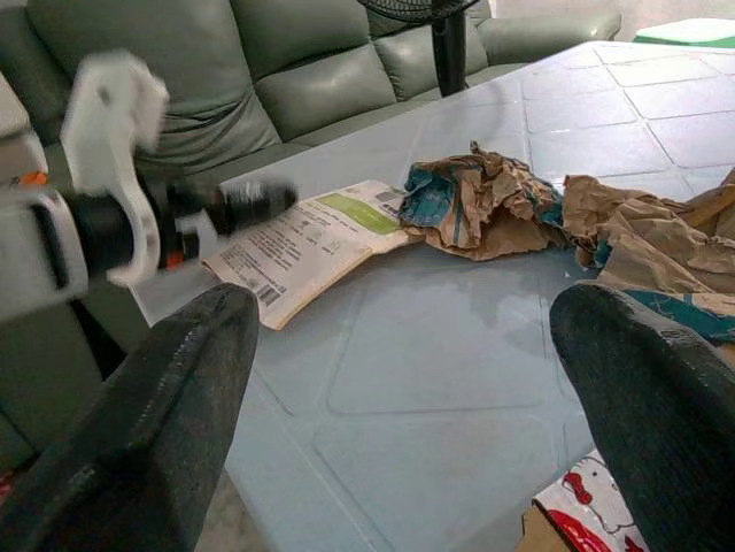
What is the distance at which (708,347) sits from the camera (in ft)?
0.226

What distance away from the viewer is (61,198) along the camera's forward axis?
22.9 centimetres

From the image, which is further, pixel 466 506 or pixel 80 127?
pixel 80 127

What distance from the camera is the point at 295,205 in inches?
15.10

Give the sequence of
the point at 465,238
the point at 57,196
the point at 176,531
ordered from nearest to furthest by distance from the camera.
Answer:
the point at 176,531
the point at 57,196
the point at 465,238

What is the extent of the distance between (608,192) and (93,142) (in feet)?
0.938

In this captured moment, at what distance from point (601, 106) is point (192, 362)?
56.2cm

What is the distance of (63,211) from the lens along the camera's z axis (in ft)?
0.736

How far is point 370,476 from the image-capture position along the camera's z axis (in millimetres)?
197

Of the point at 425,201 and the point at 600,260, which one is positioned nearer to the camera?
the point at 600,260

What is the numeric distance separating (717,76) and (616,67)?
123 millimetres

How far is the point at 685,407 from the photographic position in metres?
0.063

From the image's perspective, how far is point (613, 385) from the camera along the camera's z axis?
80 millimetres

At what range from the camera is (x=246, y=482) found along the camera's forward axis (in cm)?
20.4

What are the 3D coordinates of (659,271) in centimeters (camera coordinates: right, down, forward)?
(14.7, -0.1, 23.1)

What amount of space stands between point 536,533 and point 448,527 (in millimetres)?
32

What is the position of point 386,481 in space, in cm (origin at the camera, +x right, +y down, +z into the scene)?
(0.9, 8.6, 19.4)

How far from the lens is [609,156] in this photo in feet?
1.336

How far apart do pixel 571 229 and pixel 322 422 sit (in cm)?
18.1

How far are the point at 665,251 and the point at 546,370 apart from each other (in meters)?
0.097

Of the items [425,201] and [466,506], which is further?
[425,201]

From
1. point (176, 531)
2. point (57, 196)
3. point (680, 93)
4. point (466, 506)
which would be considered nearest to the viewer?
point (176, 531)

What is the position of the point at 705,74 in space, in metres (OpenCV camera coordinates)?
(0.400, -0.235, 0.545)
